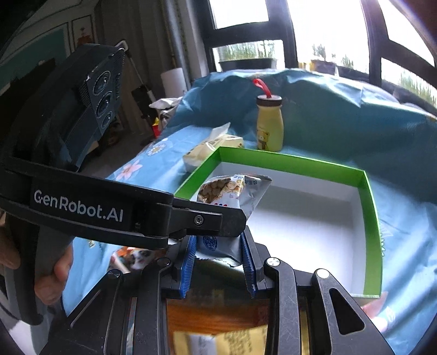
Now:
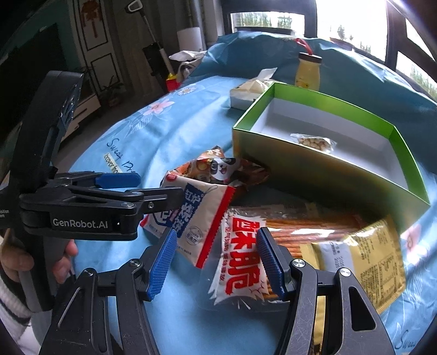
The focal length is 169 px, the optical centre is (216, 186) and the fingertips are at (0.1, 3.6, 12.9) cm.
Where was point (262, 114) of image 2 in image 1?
[206, 180]
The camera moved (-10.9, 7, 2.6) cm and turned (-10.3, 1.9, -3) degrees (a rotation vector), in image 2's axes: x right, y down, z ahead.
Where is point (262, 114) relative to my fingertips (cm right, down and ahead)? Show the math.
Match in image 1: (206, 180)
Lens distortion: too large to triangulate
Depth ≈ 24.7 cm
Right of the camera ≈ 7.3 cm
Down from the camera ≈ -11.7 cm
From the fingertips = (right, down, depth) − fingertips = (7.3, -11.7, 24.7) − (0.1, 3.6, 12.9) = (7.2, -15.3, 11.8) cm
Would closing now pinch that exact spot? no
